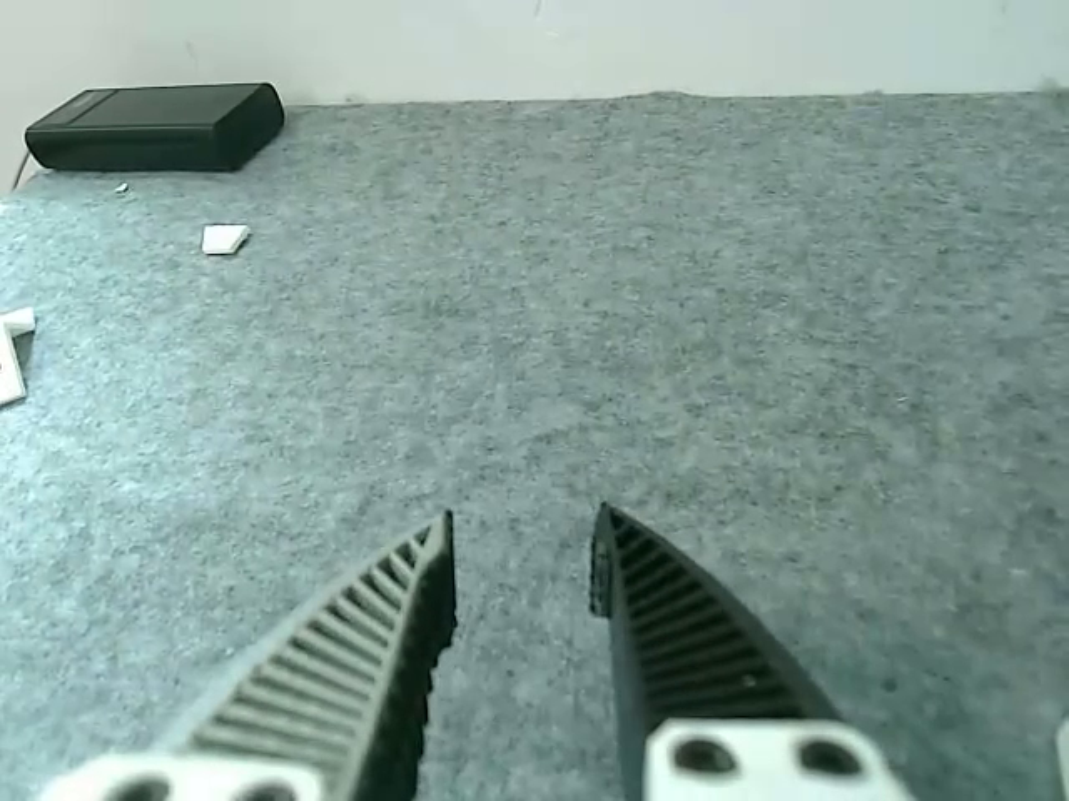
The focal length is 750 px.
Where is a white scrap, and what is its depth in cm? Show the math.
Pixel: (222, 239)
Endpoints: (202, 239), (246, 239)
Apparent size = 246 - 202 = 44 px
True size ≈ 2.0 cm
Distance = focal length * true size / apparent size = 750 * 2.0 / 44 = 34.1 cm
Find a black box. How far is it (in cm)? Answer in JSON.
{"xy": [159, 125], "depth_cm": 38.5}
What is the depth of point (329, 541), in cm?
20.7
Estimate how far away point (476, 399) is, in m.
0.237
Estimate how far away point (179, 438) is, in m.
0.240
